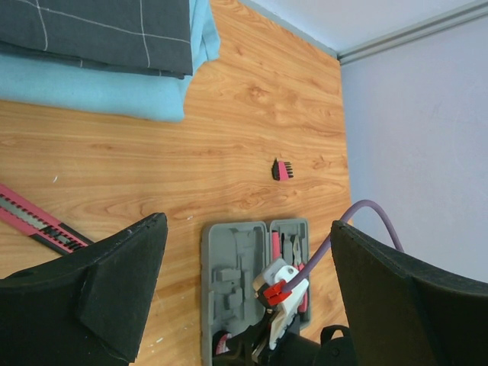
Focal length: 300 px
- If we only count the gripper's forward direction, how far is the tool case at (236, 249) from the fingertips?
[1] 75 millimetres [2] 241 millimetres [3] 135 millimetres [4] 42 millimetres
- [3]
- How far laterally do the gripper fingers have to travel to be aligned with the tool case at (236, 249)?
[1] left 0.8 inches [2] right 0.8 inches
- [1]
